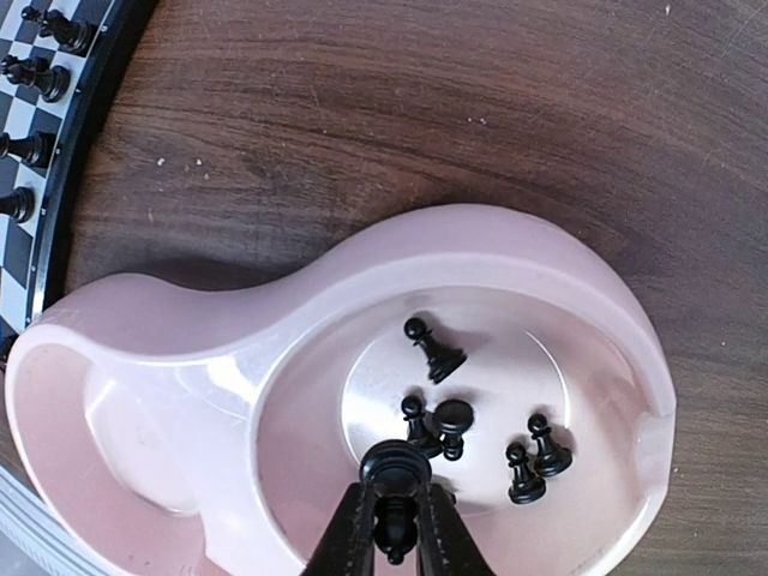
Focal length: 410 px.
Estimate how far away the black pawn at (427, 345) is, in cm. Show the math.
Actual size ≈ 2.4 cm
Endpoints: (405, 324), (453, 371)
Size in the image = √((453 − 405)² + (371 − 324)²) = 67 px
Depth = focal length × actual size ÷ size in the image = 410 × 2.4 ÷ 67 = 14.7 cm
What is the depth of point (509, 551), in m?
0.132
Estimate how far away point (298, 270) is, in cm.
15.0
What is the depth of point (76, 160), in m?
0.150
